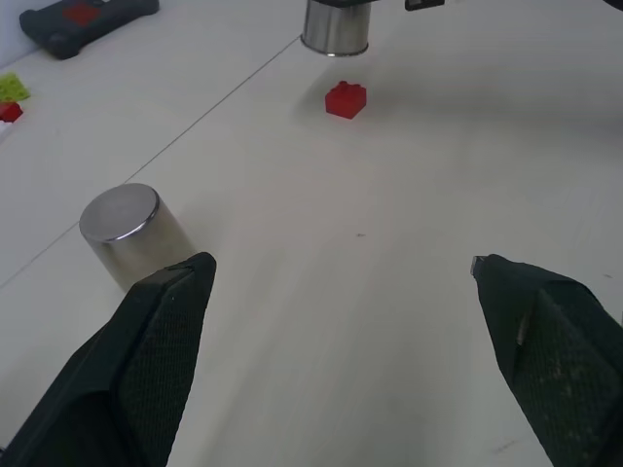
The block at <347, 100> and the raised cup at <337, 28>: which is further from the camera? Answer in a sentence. Ranking the block at <347, 100> and the raised cup at <337, 28> by depth, the farther comes out as the block.
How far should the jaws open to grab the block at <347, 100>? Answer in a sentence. The real-world width of the block at <347, 100> is close to 3.8 centimetres.
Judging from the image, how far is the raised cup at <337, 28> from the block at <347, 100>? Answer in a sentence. The distance separating the raised cup at <337, 28> and the block at <347, 100> is roughly 6.9 centimetres.
